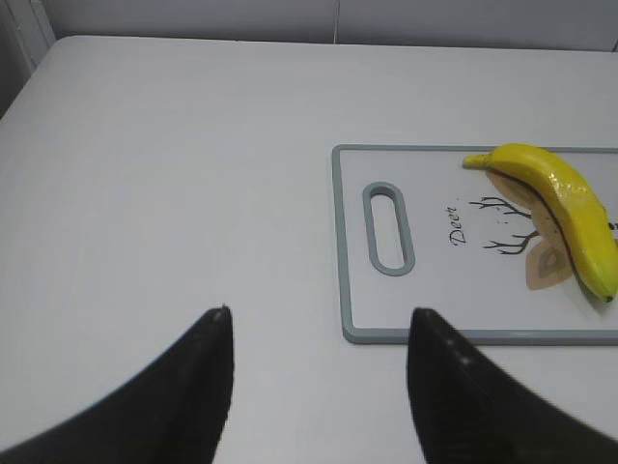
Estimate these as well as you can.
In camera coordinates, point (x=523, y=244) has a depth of 44 cm.
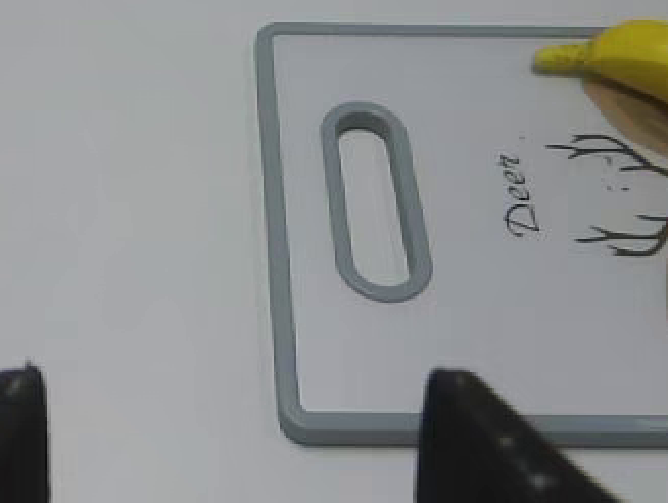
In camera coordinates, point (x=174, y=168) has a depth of 46 cm.
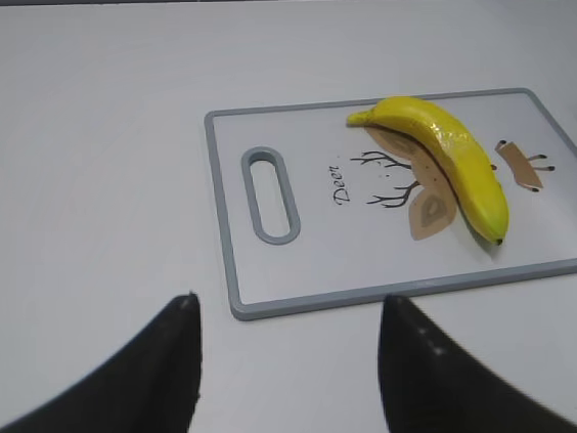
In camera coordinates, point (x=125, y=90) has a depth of 53 cm.
